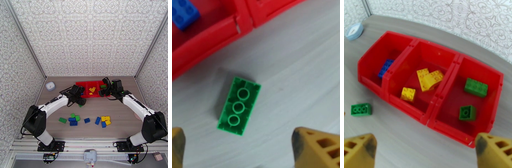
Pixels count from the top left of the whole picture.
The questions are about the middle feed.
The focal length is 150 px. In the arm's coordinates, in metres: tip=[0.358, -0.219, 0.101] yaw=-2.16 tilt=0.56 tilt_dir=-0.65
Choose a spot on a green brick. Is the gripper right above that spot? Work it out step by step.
Green brick: pixel (239, 106)
Spot straight below the gripper: (233, 114)
Gap right in the image ~ 0.007 m
Gap up in the image ~ 0.008 m
Image right, in the arm's axes = (cos(yaw), sin(yaw)) = (cos(-2.16), sin(-2.16)) = (-0.556, -0.831)
Image up, in the arm's axes = (-sin(yaw), cos(yaw)) = (0.831, -0.556)
Move = gap right * image right + gap up * image up = 0.007 * (-0.556, -0.831) + 0.008 * (0.831, -0.556) = (0.003, -0.010) m
New position = tip + move = (0.358, -0.219) + (0.003, -0.010) = (0.361, -0.229) m
Distance to move = sqrt(0.003**2 + (-0.010)**2) = 0.010 m
Lined up (within 0.02 m)? 0.010 < 0.02, so yes
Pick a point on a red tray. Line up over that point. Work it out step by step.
Red tray: pixel (192, 52)
Spot straight below the gripper: (233, 114)
Gap right in the image ~ -0.041 m
Gap up in the image ~ 0.065 m
Image right, in the arm's axes = (cos(yaw), sin(yaw)) = (cos(-2.16), sin(-2.16)) = (-0.556, -0.831)
Image up, in the arm's axes = (-sin(yaw), cos(yaw)) = (0.831, -0.556)
Move = gap right * image right + gap up * image up = -0.041 * (-0.556, -0.831) + 0.065 * (0.831, -0.556) = (0.077, -0.002) m
New position = tip + move = (0.358, -0.219) + (0.077, -0.002) = (0.435, -0.221) m
Distance to move = sqrt(0.077**2 + (-0.002)**2) = 0.077 m
Lined up to begin with (within 0.02 m)? 0.077 >= 0.02, so no
